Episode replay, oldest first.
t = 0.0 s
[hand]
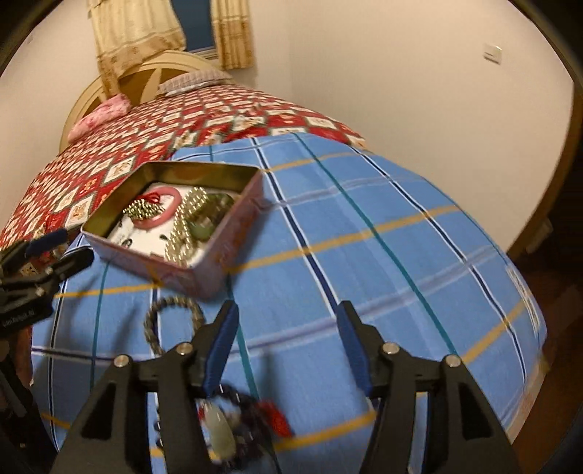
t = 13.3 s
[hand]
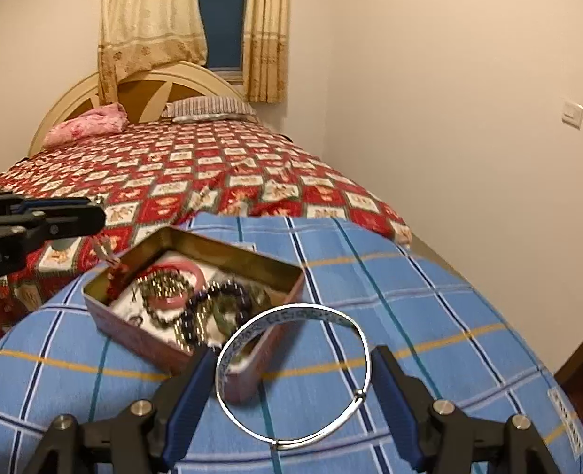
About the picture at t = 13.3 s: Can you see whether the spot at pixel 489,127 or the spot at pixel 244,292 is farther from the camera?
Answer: the spot at pixel 489,127
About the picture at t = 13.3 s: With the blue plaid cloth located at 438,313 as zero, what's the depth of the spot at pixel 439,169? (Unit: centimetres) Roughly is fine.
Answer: 102 cm
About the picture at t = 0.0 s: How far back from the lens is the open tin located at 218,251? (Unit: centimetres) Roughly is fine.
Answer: 18 cm
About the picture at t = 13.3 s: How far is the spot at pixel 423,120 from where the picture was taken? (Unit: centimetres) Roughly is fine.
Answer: 137 cm
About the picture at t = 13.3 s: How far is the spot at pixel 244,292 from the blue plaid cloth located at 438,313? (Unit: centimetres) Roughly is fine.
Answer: 22 cm
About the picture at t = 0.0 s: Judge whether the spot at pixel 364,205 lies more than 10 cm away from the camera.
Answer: yes
